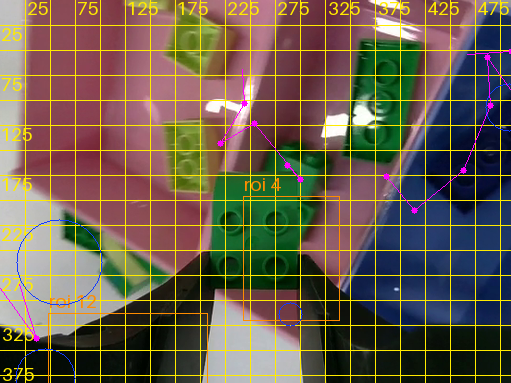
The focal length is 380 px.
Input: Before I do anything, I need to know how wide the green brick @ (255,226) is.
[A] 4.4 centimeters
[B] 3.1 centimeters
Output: [B]
